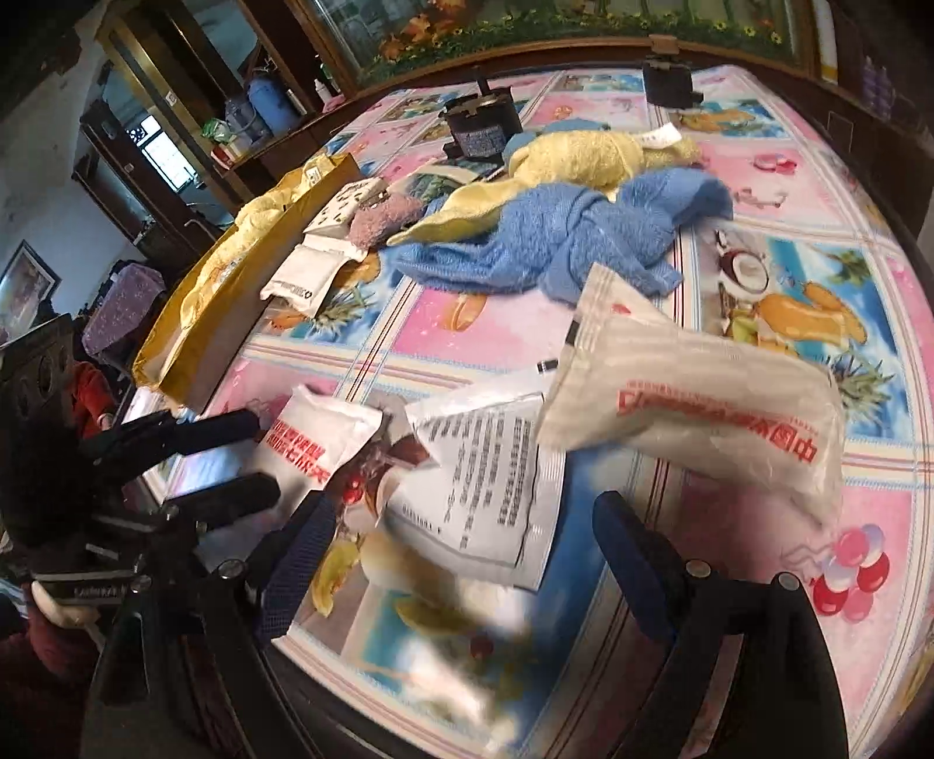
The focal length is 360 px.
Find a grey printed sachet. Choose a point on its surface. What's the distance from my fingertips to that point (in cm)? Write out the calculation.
Where the fingertips would meet: at (465, 494), depth ≈ 12.9 cm
Grey printed sachet: at (490, 467), depth ≈ 12.7 cm
Ahead = object depth − fingertip depth = 12.7 − 12.9 = -0.2 cm
Right of the fingertips ≈ 0.9 cm
Down from the fingertips ≈ -1.1 cm
Distance = √(ahead² + right² + down²) = √((-0.2)² + 0.9² + (-1.1)²) = 1.4 cm
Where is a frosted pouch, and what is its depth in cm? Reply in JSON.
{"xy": [700, 421], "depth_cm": 9.5}
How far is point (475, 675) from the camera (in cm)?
9.8
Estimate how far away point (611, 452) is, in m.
0.123
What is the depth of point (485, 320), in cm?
17.3
